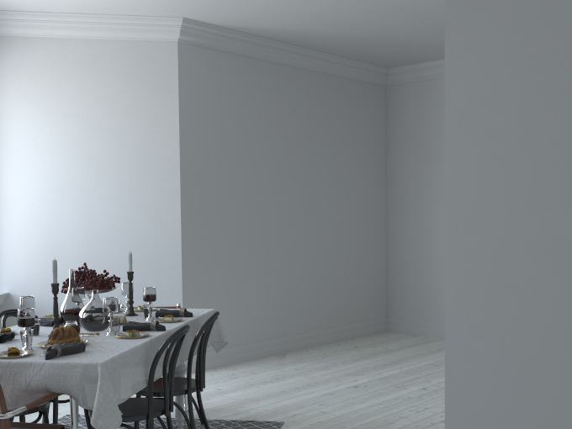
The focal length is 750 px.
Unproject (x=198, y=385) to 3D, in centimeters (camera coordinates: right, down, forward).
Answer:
(-55, 108, 465)

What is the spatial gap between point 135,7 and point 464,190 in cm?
566

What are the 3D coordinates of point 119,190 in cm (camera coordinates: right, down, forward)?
(-156, -22, 704)

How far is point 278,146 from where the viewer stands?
8131 millimetres

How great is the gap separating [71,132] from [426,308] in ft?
15.6

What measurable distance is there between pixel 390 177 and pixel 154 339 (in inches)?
236

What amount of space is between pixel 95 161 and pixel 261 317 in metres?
2.36

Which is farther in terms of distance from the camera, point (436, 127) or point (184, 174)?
point (436, 127)

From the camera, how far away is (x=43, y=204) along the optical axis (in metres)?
6.93

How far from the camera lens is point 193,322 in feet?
15.7

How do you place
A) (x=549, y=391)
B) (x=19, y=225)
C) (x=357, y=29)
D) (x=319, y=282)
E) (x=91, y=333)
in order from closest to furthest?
1. (x=549, y=391)
2. (x=91, y=333)
3. (x=19, y=225)
4. (x=357, y=29)
5. (x=319, y=282)

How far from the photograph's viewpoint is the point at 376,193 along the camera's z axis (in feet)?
31.1

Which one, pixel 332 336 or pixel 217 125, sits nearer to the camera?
pixel 217 125

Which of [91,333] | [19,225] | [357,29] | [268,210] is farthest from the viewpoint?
[268,210]

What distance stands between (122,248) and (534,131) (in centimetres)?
596

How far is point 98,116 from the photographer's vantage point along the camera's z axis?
7014 mm

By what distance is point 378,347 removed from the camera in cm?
841

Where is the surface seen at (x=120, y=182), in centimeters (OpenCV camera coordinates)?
(-154, -29, 704)

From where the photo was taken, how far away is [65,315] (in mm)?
4543

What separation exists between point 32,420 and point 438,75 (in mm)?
6053

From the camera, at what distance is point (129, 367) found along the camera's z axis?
12.2 feet

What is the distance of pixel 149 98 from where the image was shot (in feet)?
23.3

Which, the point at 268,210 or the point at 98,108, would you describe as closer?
the point at 98,108
